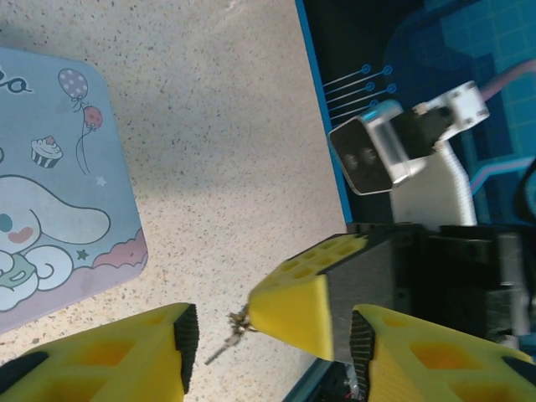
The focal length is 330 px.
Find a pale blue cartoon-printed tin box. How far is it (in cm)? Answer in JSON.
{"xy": [73, 242], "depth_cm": 16.4}
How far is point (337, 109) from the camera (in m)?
0.706
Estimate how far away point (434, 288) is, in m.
0.146
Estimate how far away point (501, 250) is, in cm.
12.4
